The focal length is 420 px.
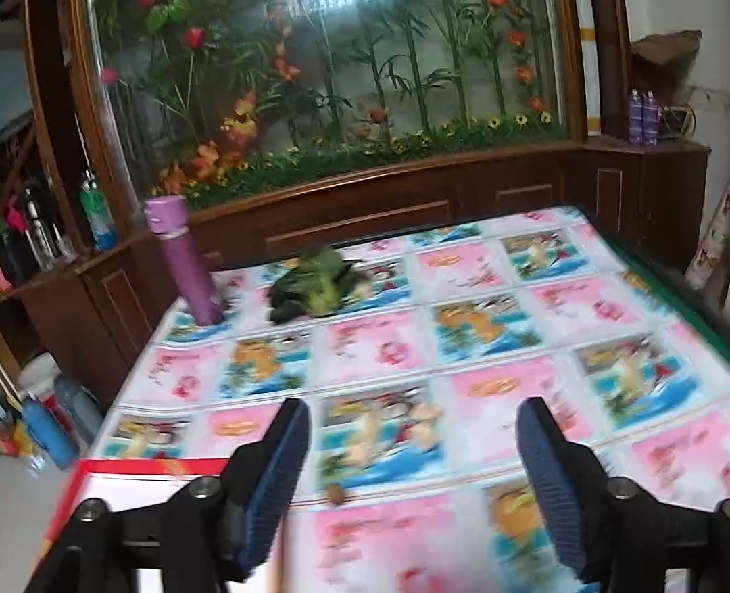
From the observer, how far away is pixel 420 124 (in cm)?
140.7

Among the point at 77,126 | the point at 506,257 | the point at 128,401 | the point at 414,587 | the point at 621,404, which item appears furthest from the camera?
the point at 77,126

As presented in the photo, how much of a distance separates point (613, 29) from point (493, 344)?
1539 mm

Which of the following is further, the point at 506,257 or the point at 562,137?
the point at 562,137

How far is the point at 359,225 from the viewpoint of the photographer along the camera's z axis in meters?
1.465

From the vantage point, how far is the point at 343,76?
51.39 inches

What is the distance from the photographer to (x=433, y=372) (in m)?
0.459

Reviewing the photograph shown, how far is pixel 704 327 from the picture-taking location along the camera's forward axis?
1.303 ft

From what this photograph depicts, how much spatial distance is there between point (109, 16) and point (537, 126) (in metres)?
1.704

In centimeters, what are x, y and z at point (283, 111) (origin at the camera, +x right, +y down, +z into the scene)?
(-29.7, -64.3, 133.7)

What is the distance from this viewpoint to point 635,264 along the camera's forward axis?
1.828 ft

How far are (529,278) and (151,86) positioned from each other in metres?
1.428

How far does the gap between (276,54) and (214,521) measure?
1.474 meters

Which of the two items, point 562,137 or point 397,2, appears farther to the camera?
point 562,137

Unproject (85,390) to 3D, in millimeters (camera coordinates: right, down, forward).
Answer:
(-1217, 391, 1464)

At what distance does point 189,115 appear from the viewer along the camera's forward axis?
1303mm

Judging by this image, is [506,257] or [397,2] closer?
[506,257]

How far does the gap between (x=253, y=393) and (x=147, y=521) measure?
0.437 metres

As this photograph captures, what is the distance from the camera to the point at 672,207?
1316 millimetres

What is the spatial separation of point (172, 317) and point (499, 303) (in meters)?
0.548

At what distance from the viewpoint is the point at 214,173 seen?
139.1 cm

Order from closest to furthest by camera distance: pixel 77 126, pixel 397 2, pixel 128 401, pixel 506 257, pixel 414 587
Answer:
pixel 414 587
pixel 128 401
pixel 506 257
pixel 397 2
pixel 77 126

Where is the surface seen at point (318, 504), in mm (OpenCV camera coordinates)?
(-46, 185, 339)
